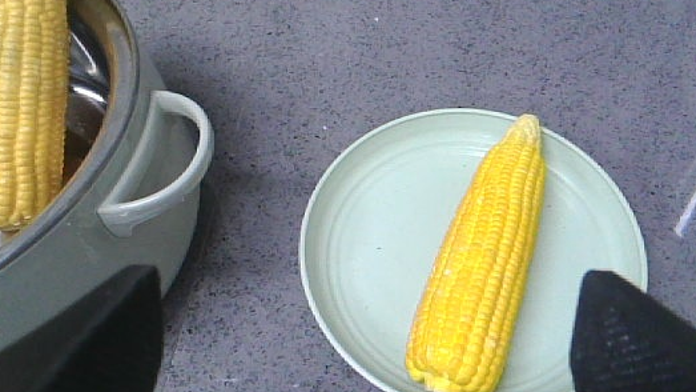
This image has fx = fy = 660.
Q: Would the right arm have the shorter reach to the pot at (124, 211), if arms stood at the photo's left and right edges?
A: No.
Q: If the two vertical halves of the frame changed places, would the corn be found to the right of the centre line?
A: No.
